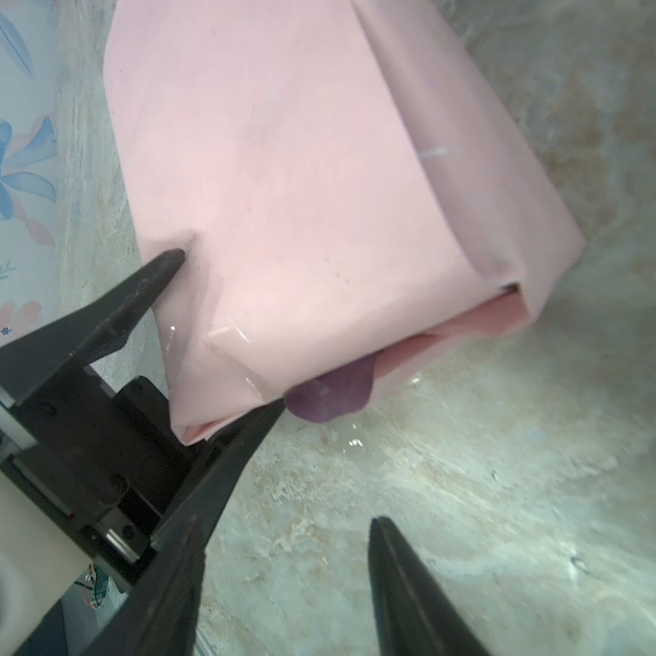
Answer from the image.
hand lined up w/ the pale pink paper sheet at (356, 247) to within 40 mm? Return a boolean.
Answer:
False
How far away along the pointing direction is the pale pink paper sheet at (356, 247) from the gripper fingertips?
Answer:
~18 mm
